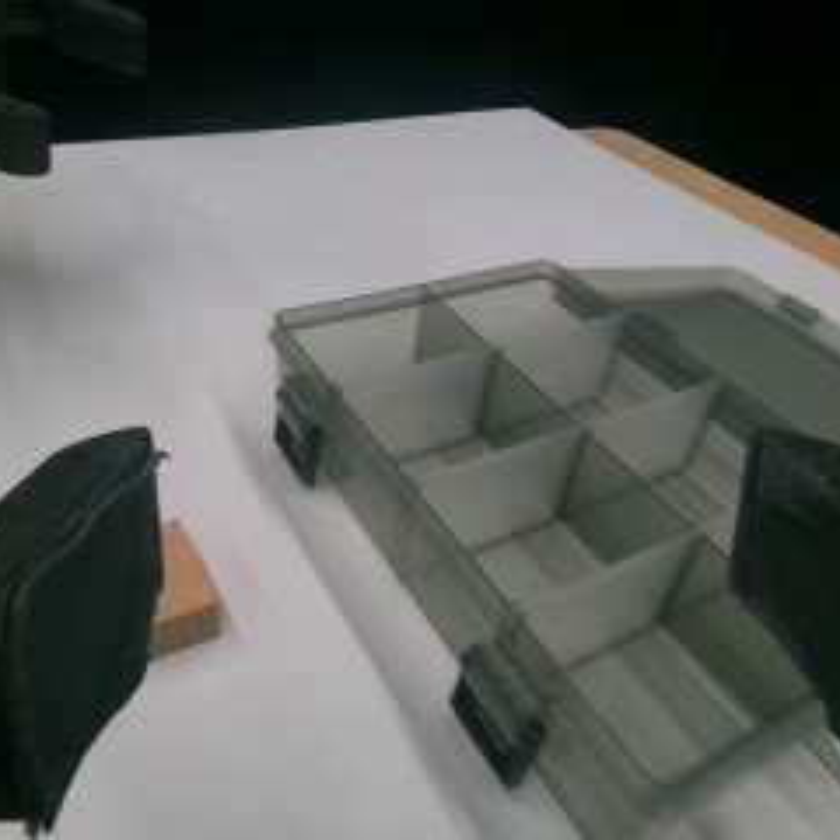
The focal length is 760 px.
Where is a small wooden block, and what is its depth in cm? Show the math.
Pixel: (187, 621)
Edges: (185, 530), (185, 645)
Apparent size = 645 - 530 = 115 px
Actual size ≈ 3.3 cm
Distance from the camera = focal length · actual size / apparent size = 760 · 3.3 / 115 = 21.8 cm
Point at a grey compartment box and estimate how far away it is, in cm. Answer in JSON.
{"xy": [526, 404], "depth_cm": 26.1}
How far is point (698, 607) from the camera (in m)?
0.214
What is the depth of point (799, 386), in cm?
33.5
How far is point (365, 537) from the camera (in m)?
0.251
